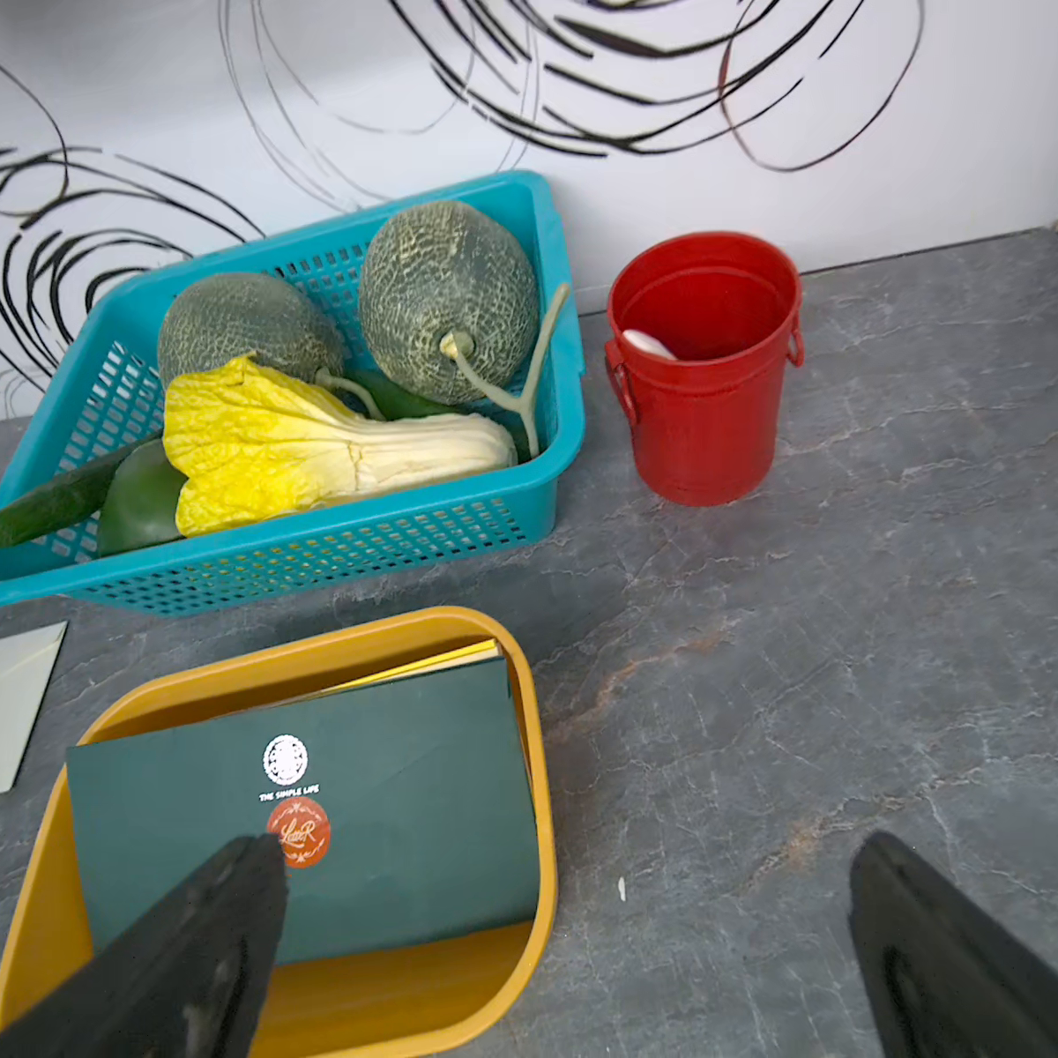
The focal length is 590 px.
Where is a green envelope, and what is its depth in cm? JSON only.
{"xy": [383, 773], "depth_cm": 27.2}
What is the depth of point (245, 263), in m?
0.443
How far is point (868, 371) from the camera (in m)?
0.402
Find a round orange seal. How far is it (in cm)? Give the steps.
Position in the image: (301, 828)
Edge pixels: (283, 800), (320, 860)
Size in pixels = sqrt((320 - 283)^2 + (860 - 800)^2) = 70 px
True size: about 3.1 cm
Distance = focal length * true size / size in pixels = 590 * 3.1 / 70 = 26.1 cm
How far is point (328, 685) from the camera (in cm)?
30.9
